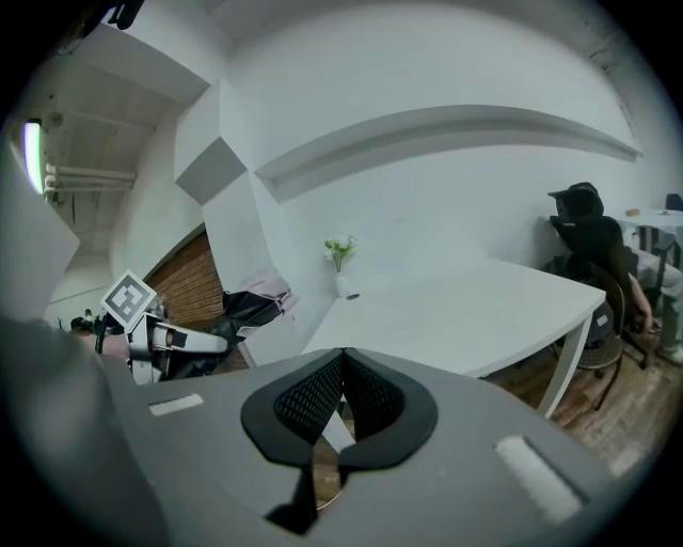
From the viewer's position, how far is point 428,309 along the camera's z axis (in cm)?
42.8

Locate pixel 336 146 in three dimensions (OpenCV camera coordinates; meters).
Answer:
(-0.029, -0.602, 0.673)

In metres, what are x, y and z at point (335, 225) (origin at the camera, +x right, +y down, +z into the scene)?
(-0.035, -0.221, 0.782)

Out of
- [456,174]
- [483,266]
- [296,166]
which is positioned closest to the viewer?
[483,266]

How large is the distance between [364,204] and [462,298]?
57.3cm

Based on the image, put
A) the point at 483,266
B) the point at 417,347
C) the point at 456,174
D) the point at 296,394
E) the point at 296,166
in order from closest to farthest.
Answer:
the point at 296,394
the point at 417,347
the point at 483,266
the point at 456,174
the point at 296,166

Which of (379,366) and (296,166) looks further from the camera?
(296,166)

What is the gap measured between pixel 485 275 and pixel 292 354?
930 mm

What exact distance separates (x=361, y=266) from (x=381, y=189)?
0.39 meters

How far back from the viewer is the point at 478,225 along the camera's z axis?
63.4cm

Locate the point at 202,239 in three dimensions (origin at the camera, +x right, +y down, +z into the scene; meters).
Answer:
(-1.083, -0.235, 0.999)

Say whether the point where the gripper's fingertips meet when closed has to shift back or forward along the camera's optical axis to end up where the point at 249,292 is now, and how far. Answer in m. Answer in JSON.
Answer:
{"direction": "forward", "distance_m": 0.146}

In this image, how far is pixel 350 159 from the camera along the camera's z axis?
2.319 feet

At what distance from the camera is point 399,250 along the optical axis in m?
0.74

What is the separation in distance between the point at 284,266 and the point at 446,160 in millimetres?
948

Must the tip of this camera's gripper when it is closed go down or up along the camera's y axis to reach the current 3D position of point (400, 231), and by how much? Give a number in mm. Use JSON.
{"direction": "up", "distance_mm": 237}

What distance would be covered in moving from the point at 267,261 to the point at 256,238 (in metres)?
0.12

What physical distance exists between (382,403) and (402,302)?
1.643 ft

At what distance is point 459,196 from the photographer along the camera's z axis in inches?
24.89

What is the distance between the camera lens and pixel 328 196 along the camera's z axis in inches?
30.05

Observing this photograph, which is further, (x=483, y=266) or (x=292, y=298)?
(x=483, y=266)

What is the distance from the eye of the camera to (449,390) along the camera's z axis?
5.2 centimetres

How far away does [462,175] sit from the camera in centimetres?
60.9

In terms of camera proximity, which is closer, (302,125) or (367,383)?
(367,383)

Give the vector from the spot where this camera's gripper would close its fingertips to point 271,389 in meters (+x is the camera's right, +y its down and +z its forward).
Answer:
(-0.024, -0.001, -0.049)

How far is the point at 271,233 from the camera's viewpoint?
71.1 cm

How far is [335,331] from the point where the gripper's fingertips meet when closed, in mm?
387
